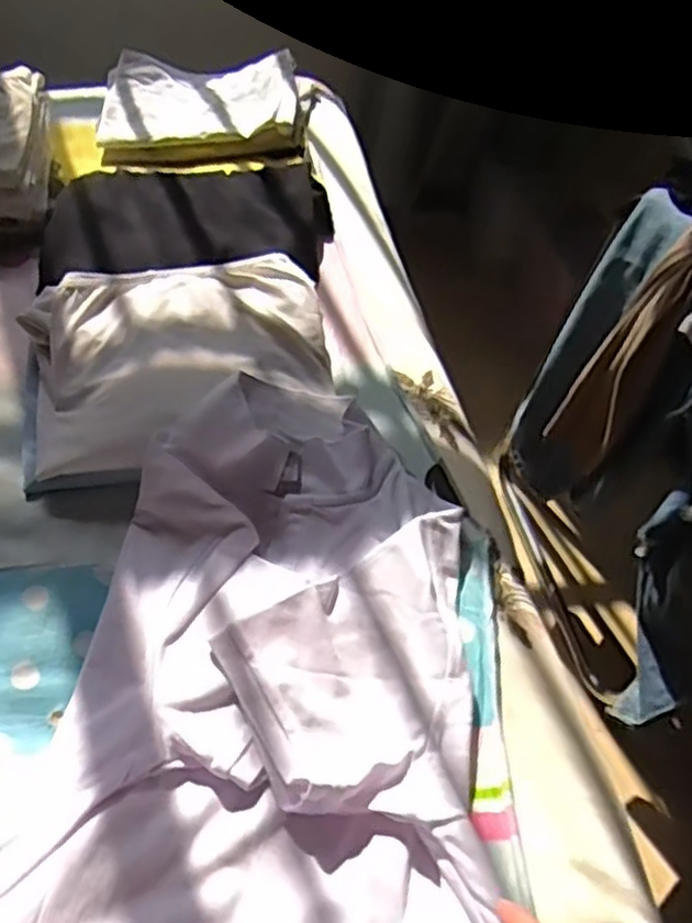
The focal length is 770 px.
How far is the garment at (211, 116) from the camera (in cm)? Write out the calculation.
Edge pixels: (101, 108), (300, 108)
True span ≈ 29.5 cm
Span in pixels = 300 - 101 = 199 px
Depth = focal length × true span / span in pixels = 770 × 29.5 / 199 = 114.1 cm
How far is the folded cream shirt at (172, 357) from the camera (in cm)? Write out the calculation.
Edge pixels: (36, 369), (330, 369)
True span ≈ 29.8 cm
Span in pixels = 330 - 36 = 294 px
Depth = focal length × true span / span in pixels = 770 × 29.8 / 294 = 78.0 cm
